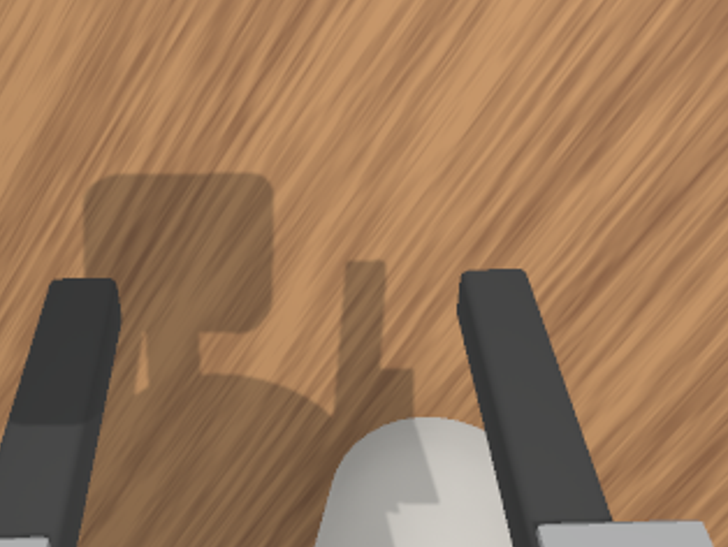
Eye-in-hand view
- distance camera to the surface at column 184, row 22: 34.1 centimetres
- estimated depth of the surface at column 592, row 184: 34.4 centimetres
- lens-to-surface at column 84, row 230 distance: 37.6 centimetres
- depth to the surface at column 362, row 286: 36.9 centimetres
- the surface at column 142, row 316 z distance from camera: 38.6 centimetres
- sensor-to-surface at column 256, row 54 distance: 34.2 centimetres
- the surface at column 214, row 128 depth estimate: 35.4 centimetres
